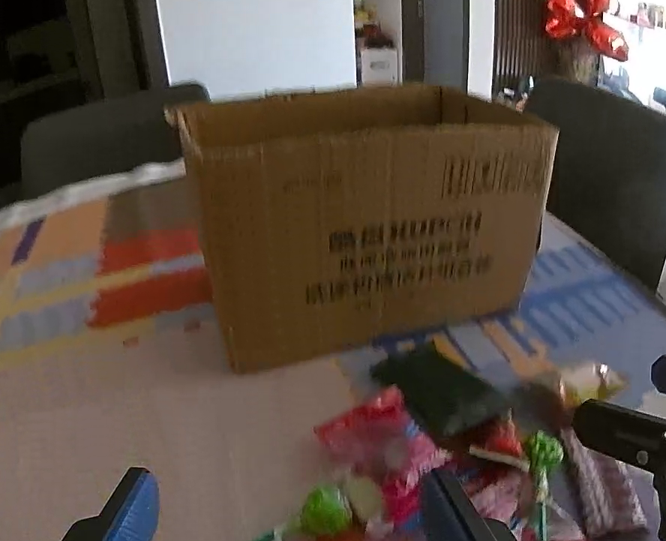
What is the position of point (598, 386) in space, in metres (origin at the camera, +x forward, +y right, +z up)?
(0.249, 0.168, -0.064)

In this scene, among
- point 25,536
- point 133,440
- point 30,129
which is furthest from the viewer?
point 30,129

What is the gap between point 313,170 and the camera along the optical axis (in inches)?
9.22

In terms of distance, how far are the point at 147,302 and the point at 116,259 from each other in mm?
100

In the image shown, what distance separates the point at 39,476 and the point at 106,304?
0.592 ft

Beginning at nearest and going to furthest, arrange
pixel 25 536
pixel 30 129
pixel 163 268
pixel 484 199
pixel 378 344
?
1. pixel 25 536
2. pixel 484 199
3. pixel 378 344
4. pixel 163 268
5. pixel 30 129

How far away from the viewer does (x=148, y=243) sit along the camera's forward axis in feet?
1.511

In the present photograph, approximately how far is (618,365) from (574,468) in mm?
118

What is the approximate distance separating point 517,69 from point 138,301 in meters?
2.668

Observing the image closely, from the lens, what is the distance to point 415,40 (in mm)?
3313

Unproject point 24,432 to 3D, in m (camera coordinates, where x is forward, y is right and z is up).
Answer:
(0.249, -0.210, -0.103)

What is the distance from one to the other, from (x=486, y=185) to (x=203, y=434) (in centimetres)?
23.0

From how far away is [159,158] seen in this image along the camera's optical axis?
0.764 metres

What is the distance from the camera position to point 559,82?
791mm

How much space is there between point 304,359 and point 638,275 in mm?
655

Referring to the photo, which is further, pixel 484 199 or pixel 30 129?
pixel 30 129

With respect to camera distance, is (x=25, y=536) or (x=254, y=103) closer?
(x=25, y=536)

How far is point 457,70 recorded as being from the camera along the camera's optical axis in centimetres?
315.6

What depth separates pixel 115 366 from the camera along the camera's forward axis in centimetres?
30.4

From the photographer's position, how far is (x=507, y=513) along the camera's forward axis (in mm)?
190

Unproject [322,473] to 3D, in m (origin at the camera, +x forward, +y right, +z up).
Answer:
(0.232, -0.005, -0.109)

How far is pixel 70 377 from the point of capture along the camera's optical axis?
0.295 metres

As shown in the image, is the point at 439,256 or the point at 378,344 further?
the point at 378,344
